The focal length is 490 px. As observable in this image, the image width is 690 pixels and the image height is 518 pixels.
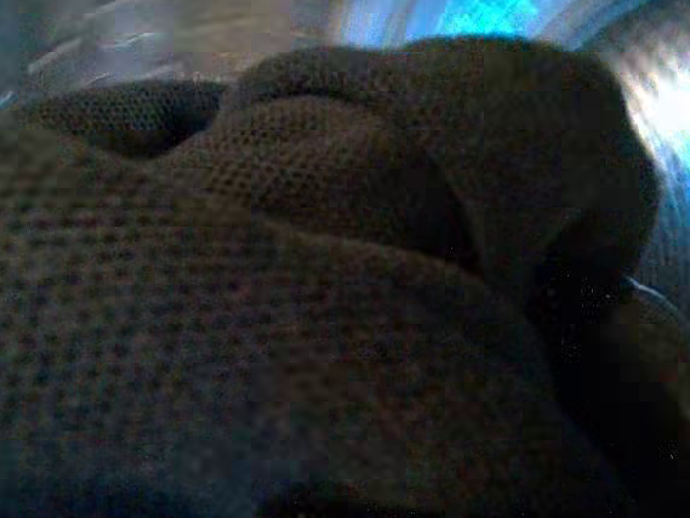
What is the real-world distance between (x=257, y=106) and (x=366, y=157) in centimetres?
1.6

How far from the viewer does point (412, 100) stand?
5.6cm

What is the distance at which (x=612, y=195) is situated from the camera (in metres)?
0.07

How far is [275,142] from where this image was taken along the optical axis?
0.06 meters

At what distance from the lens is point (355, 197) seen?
0.177 feet

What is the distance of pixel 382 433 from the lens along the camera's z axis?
53mm

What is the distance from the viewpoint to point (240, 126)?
0.06 metres

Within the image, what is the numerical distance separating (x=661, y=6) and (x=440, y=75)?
0.35 metres

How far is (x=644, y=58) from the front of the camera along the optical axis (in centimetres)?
33.4

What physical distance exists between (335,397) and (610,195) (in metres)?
0.04

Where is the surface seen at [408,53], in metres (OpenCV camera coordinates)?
(0.007, -0.024, 0.059)

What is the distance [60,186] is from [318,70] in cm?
3.2

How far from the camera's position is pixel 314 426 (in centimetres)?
5.2

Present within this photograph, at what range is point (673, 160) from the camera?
0.34 metres

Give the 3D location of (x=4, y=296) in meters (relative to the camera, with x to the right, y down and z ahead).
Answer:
(-0.034, 0.004, 0.048)

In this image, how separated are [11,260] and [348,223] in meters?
0.04

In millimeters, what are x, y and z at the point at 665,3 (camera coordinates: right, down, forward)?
(202, -162, 319)
